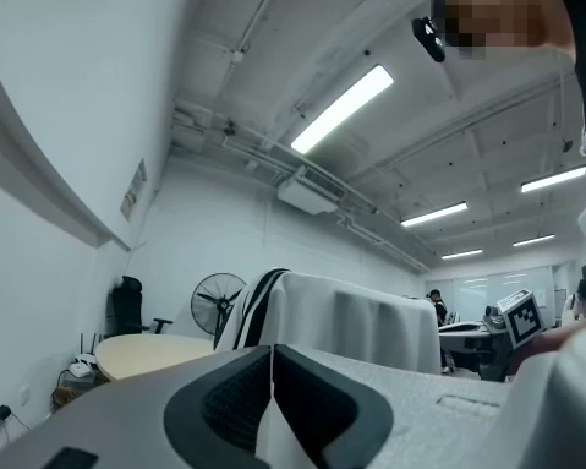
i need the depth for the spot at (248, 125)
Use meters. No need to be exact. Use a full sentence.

From the viewpoint of this photo, the spot at (248, 125) is 2.4 metres away.

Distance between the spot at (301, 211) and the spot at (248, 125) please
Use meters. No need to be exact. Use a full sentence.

Taking depth into account, the spot at (301, 211) and the spot at (248, 125) are 1.8 metres apart.

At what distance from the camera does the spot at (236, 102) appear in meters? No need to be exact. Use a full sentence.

Seen from the camera, the spot at (236, 102) lies at a depth of 2.0 metres.

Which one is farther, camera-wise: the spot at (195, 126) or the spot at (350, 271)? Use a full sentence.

Looking at the spot at (195, 126) and the spot at (350, 271), the one further back is the spot at (350, 271).

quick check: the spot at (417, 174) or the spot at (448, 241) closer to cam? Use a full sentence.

Measured from the camera, the closer of the spot at (417, 174) and the spot at (448, 241) is the spot at (417, 174).

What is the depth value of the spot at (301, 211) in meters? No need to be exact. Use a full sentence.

In camera coordinates, the spot at (301, 211) has a depth of 3.7 metres.

